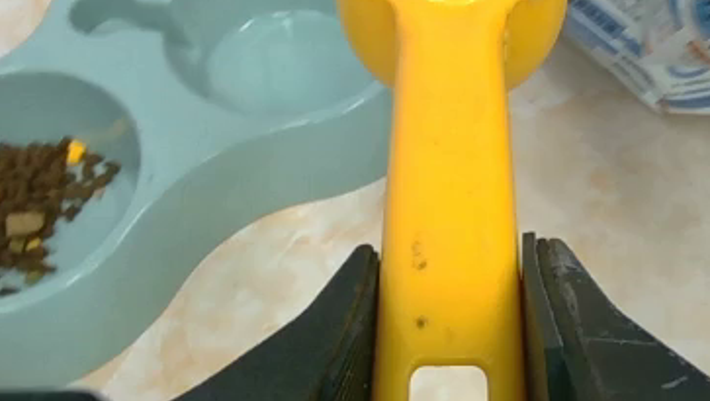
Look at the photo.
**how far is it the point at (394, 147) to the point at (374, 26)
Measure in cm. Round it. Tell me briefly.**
About 5 cm.

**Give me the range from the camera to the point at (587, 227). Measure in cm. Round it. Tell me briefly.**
Depth: 42 cm.

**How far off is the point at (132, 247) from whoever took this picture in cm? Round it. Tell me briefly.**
Looks like 38 cm.

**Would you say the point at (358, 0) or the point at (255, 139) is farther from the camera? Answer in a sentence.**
The point at (255, 139) is deeper.

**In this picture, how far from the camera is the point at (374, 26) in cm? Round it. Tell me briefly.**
Depth: 19 cm.

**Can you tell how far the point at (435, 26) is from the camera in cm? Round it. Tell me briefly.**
Roughly 17 cm.

